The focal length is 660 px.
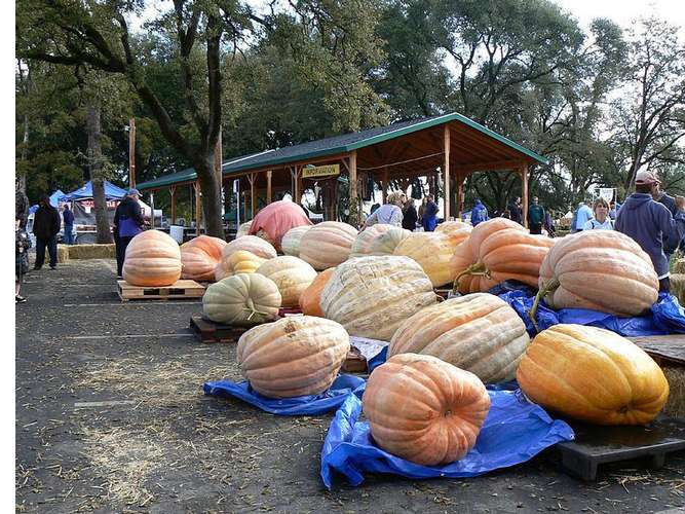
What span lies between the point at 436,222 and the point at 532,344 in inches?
474

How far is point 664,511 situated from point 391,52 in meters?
33.1

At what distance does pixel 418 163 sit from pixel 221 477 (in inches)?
864

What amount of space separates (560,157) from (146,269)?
96.0ft

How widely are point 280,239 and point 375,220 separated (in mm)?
1742

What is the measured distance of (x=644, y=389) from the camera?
3.13 meters

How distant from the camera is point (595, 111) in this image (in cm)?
3334

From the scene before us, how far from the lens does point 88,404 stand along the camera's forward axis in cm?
418

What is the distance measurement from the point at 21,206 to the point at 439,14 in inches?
1095

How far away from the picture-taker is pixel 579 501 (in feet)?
8.90

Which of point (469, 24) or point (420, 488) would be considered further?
point (469, 24)

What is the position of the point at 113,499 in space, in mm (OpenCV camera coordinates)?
(-957, 1011, 2776)

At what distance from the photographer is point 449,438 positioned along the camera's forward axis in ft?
9.74

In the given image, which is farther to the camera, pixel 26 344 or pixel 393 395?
pixel 26 344

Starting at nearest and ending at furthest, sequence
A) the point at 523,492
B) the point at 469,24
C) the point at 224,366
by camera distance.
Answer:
the point at 523,492, the point at 224,366, the point at 469,24

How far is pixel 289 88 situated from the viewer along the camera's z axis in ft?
118

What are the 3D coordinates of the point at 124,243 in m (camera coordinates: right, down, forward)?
(-3.90, -0.25, 11.90)

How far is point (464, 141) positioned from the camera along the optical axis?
2127cm

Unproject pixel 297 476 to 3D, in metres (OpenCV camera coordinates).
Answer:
(-0.21, 1.00, 3.01)

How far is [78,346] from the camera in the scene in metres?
6.05

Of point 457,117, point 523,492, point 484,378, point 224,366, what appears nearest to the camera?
point 523,492

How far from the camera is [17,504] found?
2730 mm
